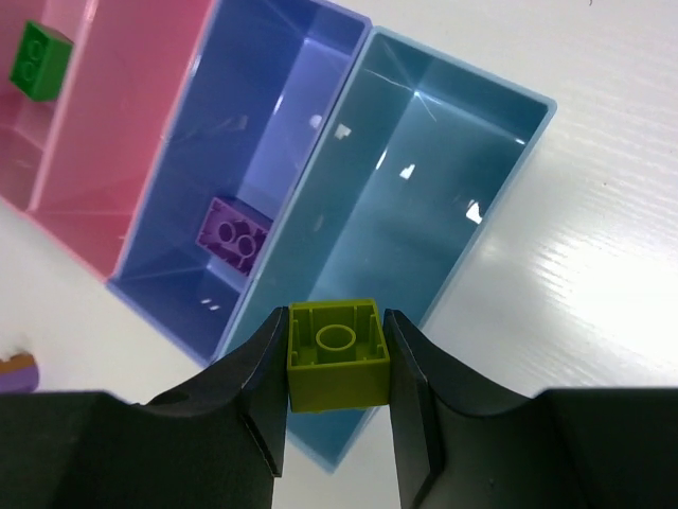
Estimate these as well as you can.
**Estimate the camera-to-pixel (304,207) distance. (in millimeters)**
186

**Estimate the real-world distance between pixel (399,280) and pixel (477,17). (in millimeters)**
141

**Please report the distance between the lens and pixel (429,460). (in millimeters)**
72

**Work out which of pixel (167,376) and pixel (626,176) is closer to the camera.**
pixel (626,176)

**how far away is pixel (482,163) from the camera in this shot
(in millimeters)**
210

